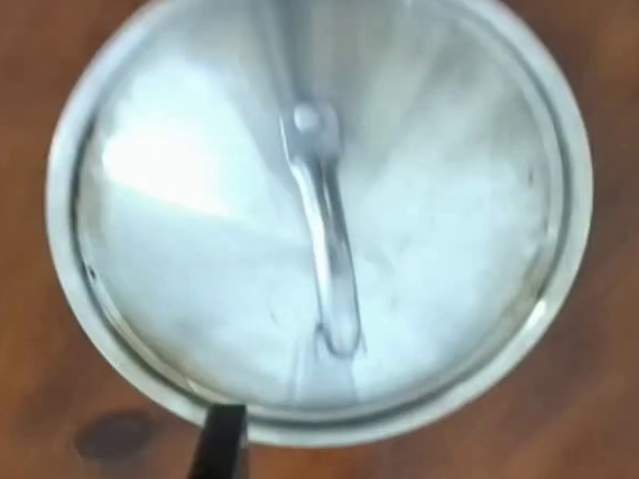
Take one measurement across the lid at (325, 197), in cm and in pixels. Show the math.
True span: about 19.6 cm
Edges: (48, 197), (589, 197)
Span in pixels = 589 - 48 = 541 px
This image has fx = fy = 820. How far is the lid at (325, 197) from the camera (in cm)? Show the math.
Distance from the camera = focal length * true span / span in pixels = 820 * 19.6 / 541 = 29.7 cm
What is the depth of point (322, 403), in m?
0.358
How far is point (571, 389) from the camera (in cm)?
39.0
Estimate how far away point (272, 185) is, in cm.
30.2
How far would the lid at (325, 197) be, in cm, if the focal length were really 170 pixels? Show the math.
Distance from the camera = focal length * true span / span in pixels = 170 * 19.6 / 541 = 6.2 cm
